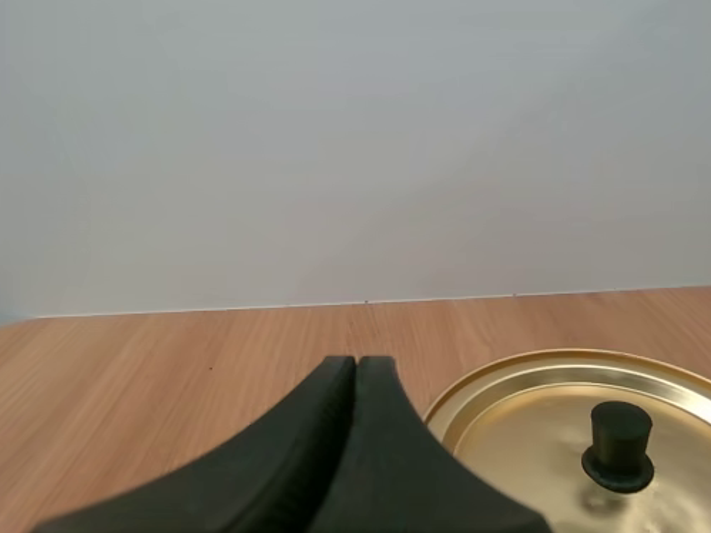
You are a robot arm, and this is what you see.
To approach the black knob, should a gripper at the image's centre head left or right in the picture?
Right
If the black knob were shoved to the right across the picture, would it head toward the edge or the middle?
The edge
